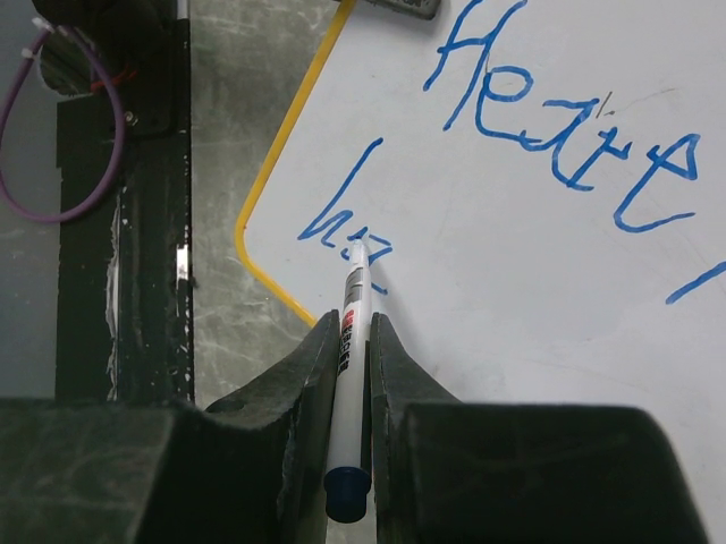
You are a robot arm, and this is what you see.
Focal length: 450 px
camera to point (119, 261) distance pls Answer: 0.379 meters
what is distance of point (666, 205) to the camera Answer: 0.150 meters
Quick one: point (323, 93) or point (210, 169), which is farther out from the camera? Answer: point (210, 169)
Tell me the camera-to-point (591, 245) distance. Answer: 0.162 meters
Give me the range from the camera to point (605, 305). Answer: 0.163 meters
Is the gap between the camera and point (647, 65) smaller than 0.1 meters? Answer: no
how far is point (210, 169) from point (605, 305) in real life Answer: 0.335 meters
